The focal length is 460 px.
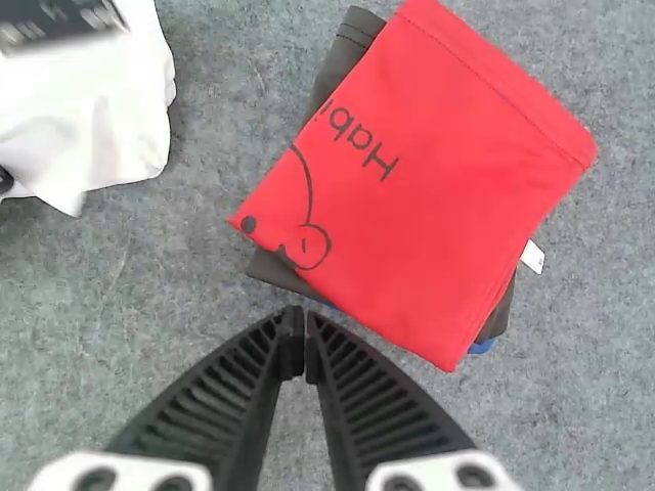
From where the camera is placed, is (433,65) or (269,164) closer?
(433,65)

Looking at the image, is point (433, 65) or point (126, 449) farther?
point (433, 65)

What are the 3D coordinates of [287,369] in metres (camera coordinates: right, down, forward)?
(-0.014, 0.034, 0.125)

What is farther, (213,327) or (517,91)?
(213,327)

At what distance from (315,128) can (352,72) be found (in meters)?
0.038

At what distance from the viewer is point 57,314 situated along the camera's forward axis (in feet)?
0.881

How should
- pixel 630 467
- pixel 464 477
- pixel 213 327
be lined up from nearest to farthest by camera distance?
pixel 464 477, pixel 213 327, pixel 630 467

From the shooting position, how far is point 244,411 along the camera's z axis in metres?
0.093

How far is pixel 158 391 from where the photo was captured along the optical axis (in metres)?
0.279

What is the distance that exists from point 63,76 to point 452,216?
232 millimetres

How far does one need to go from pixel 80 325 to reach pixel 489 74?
27.5 centimetres

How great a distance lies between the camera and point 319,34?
321 millimetres

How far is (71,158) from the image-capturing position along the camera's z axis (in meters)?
0.262

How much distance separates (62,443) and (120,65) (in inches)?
8.62

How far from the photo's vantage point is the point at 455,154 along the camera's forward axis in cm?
25.8

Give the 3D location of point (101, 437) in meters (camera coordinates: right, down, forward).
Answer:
(-0.137, 0.111, 0.269)

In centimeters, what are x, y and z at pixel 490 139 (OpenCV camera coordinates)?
(8.5, -5.9, 25.8)

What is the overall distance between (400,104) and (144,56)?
0.150 metres

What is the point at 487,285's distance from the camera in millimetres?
238

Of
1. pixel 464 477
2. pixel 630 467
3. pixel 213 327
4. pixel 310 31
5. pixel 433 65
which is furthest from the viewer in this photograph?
pixel 630 467

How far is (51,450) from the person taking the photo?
0.262 m

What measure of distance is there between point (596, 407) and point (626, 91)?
10.15 inches

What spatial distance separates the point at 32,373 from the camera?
0.863 ft
